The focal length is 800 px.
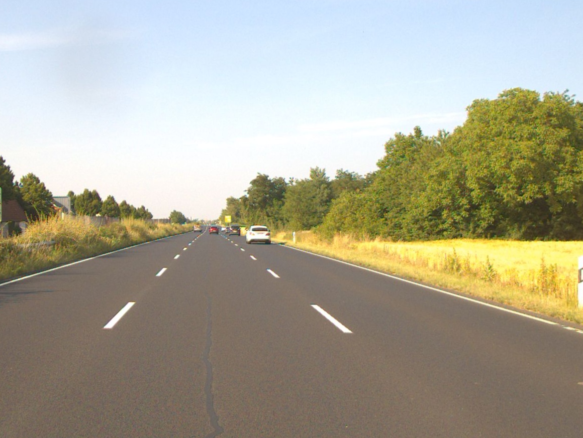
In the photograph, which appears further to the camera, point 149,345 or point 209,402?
point 149,345

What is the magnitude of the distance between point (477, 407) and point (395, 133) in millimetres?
74478

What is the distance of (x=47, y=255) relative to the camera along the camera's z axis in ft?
96.0

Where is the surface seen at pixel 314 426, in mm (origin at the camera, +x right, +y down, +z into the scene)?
(168, 1504, 6144)

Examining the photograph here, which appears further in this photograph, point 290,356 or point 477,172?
point 477,172

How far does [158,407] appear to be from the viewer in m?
6.61

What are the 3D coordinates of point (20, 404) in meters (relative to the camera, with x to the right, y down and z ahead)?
(-2.26, 1.48, 6.55)

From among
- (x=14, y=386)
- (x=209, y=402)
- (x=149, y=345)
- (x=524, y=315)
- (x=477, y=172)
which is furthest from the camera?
(x=477, y=172)

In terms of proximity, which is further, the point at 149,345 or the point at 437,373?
the point at 149,345

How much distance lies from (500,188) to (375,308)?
43.8 metres

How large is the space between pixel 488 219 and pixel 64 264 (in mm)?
40133

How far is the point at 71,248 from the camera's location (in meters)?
34.5

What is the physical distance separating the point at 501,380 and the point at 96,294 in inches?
415

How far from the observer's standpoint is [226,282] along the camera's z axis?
67.5 ft

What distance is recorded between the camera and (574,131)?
197 feet

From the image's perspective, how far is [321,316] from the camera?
43.2ft

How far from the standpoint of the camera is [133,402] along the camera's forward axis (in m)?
6.80

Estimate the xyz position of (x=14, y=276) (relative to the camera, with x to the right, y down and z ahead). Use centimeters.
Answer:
(-777, 154, 2201)

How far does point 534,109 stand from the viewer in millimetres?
57532

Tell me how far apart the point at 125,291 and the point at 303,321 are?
6319 mm

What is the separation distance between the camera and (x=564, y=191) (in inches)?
2219

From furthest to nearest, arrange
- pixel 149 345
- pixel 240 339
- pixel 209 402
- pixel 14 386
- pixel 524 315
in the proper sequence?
pixel 524 315, pixel 240 339, pixel 149 345, pixel 14 386, pixel 209 402

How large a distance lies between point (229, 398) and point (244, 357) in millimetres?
2394
